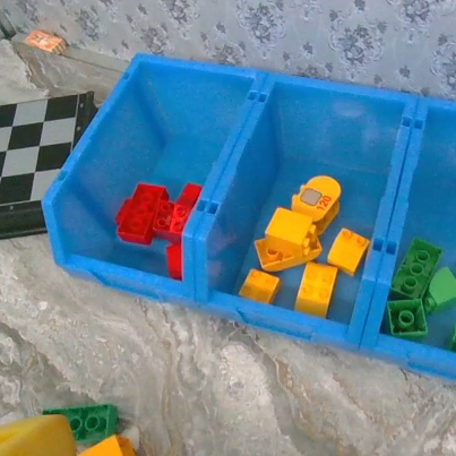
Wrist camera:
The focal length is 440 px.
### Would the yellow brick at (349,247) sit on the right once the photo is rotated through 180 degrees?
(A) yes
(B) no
B

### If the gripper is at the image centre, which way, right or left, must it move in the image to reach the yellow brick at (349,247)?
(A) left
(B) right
B

